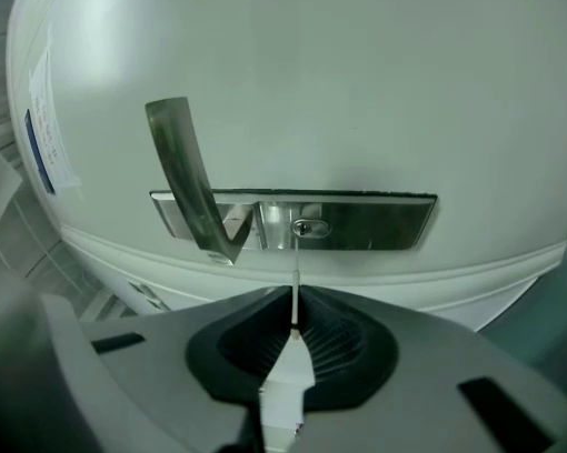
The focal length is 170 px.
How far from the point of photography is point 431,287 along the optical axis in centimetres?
20.0

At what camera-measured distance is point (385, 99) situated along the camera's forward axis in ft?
0.269

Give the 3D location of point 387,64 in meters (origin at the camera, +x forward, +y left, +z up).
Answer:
(0.067, -0.067, 0.104)

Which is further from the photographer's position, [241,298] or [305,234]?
[305,234]

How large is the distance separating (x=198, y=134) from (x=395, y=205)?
181mm

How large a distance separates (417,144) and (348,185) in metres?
0.065

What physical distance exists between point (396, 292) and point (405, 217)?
14.5cm

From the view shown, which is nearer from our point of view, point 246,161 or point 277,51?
point 277,51

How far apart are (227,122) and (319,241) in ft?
0.441

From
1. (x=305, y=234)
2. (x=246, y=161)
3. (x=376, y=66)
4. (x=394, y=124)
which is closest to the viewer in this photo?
(x=376, y=66)

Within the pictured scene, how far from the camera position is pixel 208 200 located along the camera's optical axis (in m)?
0.108

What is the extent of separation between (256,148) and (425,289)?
299mm

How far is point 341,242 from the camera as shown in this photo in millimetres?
161

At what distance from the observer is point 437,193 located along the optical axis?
0.116 meters

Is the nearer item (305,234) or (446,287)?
(305,234)

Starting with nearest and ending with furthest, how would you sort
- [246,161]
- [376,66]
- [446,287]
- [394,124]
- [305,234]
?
[376,66] → [394,124] → [246,161] → [305,234] → [446,287]

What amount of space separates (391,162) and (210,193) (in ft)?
0.453

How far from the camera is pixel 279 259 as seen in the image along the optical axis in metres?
0.203

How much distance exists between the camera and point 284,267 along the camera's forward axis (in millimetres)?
212

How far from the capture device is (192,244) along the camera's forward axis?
21.8 cm

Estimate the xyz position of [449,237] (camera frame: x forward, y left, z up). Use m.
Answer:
(0.143, -0.191, -0.019)

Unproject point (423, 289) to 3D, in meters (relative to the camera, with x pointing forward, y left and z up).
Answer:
(0.204, -0.209, -0.103)

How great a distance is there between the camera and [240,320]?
0.070 m
